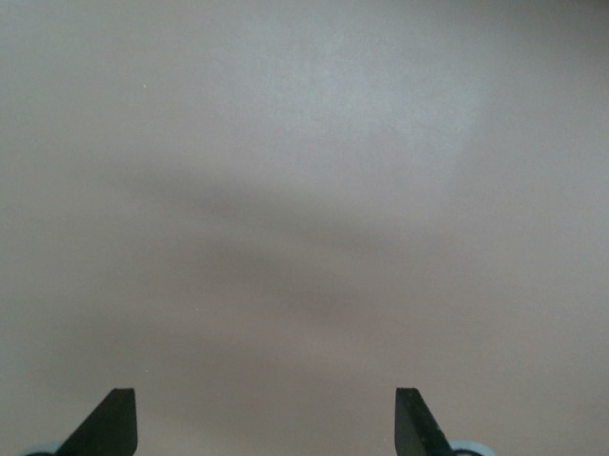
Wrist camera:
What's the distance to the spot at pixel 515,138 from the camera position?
51.5 cm
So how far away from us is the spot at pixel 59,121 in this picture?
52.4 cm
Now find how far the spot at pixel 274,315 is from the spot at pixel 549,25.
46.4 cm
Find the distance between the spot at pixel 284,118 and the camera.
51.7 cm
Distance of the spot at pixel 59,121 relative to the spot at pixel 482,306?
57.3 cm
